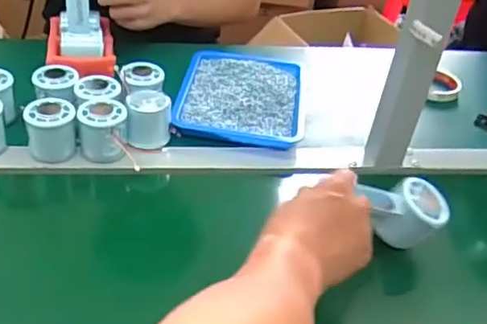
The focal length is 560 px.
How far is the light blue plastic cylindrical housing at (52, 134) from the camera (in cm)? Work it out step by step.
Edge pixels: (49, 97), (49, 163)
Physical size ~ 7.9 cm
Size in the image = 163 - 97 = 66 px
Distance from the camera = focal length * physical size / size in the image = 560 * 7.9 / 66 = 67.0 cm
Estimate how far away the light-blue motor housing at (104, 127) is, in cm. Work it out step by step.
Edge pixels: (101, 99), (101, 163)
Physical size ~ 7.8 cm
Size in the image = 163 - 99 = 64 px
Distance from the camera = focal length * physical size / size in the image = 560 * 7.8 / 64 = 68.2 cm
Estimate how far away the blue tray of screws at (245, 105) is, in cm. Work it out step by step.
Edge pixels: (176, 97), (304, 118)
Physical size ~ 18.8 cm
Size in the image = sqrt((304 - 176)**2 + (118 - 97)**2) = 130 px
Distance from the camera = focal length * physical size / size in the image = 560 * 18.8 / 130 = 81.0 cm
